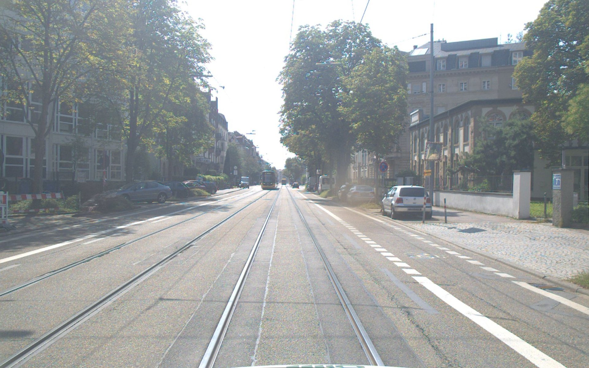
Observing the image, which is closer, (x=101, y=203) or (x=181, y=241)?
(x=181, y=241)

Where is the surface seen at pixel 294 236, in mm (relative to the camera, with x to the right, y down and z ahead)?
(-126, 1462, 13748)

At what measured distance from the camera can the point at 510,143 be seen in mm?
33745

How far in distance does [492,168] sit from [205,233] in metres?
25.8

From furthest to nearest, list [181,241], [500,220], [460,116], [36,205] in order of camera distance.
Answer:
[460,116] → [36,205] → [500,220] → [181,241]

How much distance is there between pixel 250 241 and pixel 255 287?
5278 millimetres

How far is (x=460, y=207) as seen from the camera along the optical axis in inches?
1073

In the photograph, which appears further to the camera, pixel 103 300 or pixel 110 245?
pixel 110 245

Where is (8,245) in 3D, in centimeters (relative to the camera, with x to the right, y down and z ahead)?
(-668, 142, 1138)

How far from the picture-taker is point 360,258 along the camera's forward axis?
1005cm

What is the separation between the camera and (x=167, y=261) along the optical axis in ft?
30.3

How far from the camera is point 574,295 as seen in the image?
24.7ft

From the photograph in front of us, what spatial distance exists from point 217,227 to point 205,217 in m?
4.06

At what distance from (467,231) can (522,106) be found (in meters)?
26.8

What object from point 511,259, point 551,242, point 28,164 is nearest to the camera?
point 511,259

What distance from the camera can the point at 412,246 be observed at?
40.4ft

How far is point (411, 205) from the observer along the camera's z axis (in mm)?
21364

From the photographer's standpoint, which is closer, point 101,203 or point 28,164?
point 101,203

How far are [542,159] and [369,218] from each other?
22.2 meters

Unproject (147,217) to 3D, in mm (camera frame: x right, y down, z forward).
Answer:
(-6352, 1445, 20755)

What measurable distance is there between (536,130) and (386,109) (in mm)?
11691

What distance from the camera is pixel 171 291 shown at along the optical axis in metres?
6.75

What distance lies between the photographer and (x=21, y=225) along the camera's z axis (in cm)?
1668
